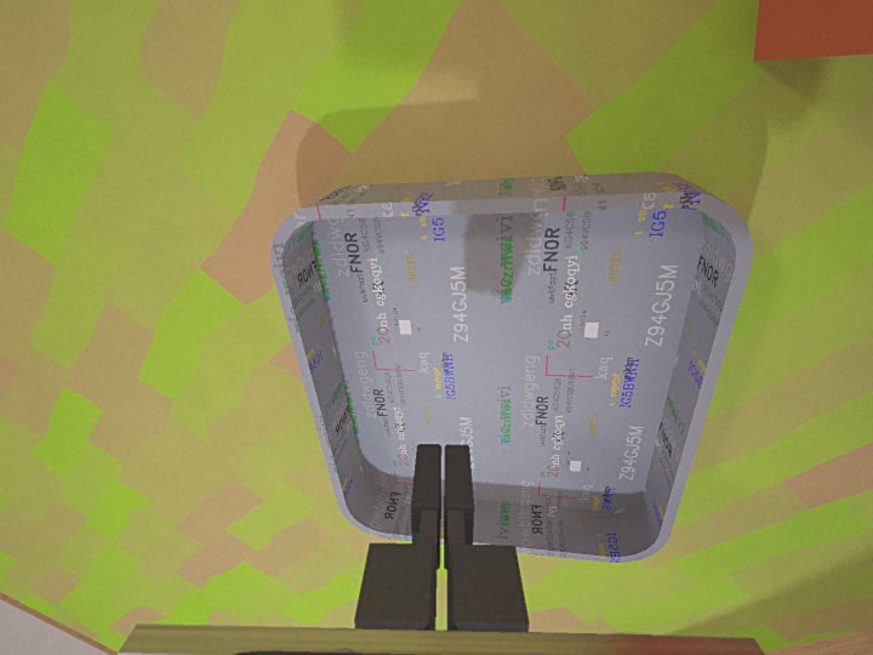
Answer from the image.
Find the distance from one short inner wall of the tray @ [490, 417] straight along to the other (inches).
6.2
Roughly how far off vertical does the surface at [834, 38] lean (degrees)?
0
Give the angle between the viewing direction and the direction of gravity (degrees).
32
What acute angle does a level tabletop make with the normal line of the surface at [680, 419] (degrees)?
0
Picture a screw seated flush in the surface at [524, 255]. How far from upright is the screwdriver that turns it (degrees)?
0
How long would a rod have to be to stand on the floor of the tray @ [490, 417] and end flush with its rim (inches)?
1.0
